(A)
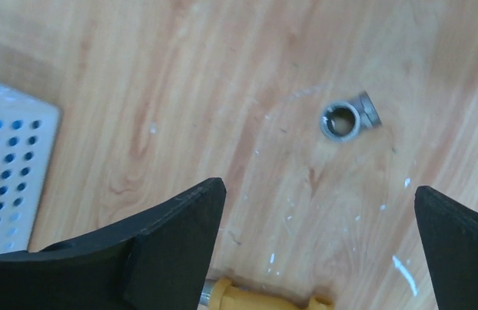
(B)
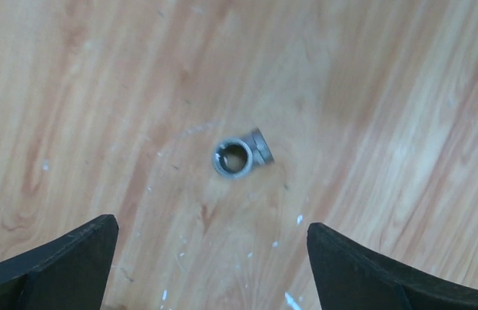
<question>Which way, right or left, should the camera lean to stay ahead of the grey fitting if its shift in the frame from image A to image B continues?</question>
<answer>Left</answer>
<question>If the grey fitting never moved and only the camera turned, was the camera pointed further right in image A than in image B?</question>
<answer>No</answer>
